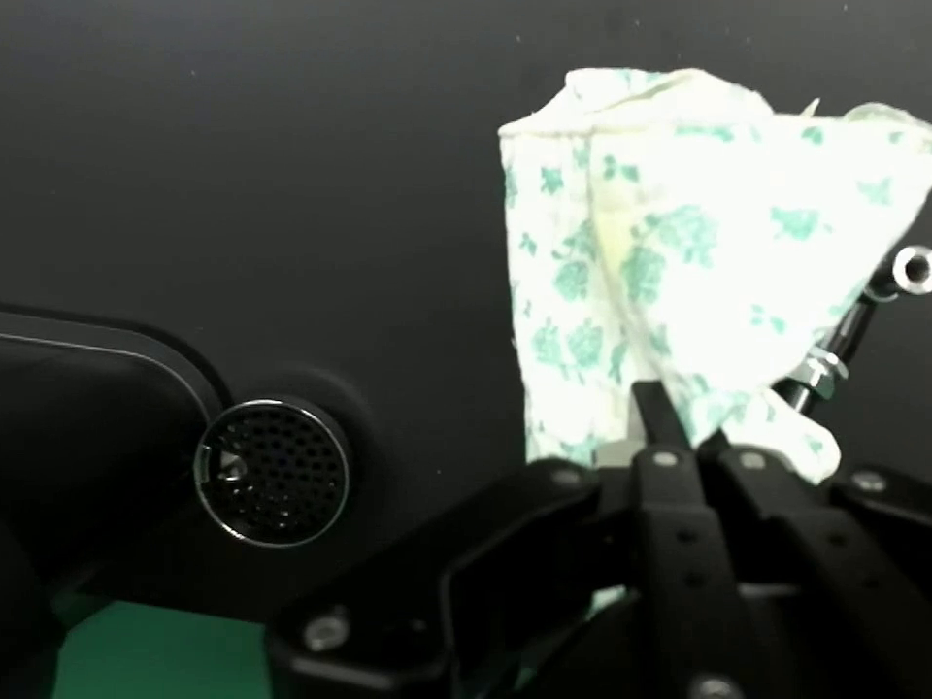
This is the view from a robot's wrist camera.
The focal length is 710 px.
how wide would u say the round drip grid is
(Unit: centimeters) 8.9 centimetres
